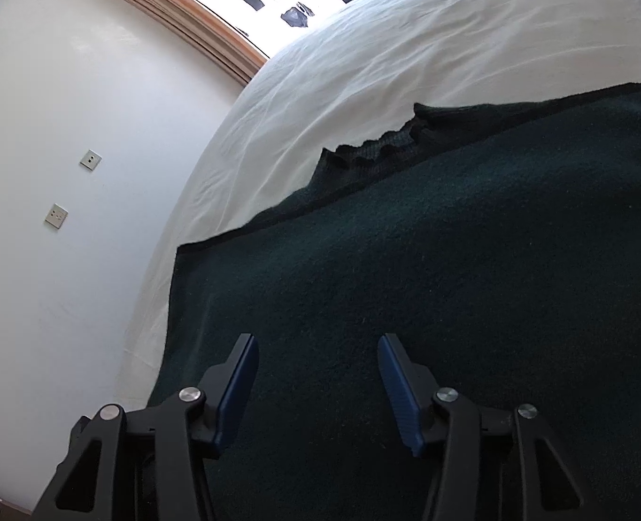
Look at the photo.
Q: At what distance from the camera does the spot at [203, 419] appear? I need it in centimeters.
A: approx. 6.7 centimeters
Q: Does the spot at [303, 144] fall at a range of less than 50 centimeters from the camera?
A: yes
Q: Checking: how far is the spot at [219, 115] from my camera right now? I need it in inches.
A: approx. 62.3 inches
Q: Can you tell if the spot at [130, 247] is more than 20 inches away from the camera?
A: yes
